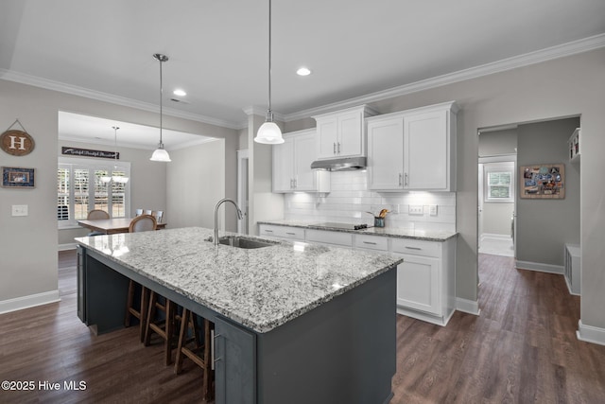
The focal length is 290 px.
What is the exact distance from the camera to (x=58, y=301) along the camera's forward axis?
3570mm

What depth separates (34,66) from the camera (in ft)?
10.1

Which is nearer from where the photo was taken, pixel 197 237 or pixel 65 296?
pixel 197 237

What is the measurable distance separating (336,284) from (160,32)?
251 centimetres

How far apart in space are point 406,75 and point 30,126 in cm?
436

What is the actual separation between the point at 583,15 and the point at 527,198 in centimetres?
356

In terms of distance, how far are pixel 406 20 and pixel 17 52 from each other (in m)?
3.56

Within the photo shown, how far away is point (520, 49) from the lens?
8.93ft

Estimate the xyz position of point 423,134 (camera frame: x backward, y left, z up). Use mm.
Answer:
(-3225, -1336, 744)

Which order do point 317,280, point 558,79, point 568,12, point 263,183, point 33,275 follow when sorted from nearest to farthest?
point 317,280 → point 568,12 → point 558,79 → point 33,275 → point 263,183

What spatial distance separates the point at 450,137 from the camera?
3.10 meters

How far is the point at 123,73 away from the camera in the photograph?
3.24 meters

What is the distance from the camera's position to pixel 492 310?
10.7 feet

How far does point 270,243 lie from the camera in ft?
8.18

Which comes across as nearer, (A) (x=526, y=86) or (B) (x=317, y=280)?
(B) (x=317, y=280)

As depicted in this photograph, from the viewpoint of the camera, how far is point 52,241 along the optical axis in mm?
3582

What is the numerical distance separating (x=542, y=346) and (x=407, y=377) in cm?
135

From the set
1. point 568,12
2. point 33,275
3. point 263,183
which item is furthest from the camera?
point 263,183

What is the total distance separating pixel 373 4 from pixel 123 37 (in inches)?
82.9

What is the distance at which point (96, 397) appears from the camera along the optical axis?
6.16 feet

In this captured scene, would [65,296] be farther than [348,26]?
Yes

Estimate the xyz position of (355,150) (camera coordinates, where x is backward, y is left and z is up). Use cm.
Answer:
(-372, -68, 65)

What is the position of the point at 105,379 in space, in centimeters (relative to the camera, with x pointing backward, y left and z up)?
(-206, 140, -126)
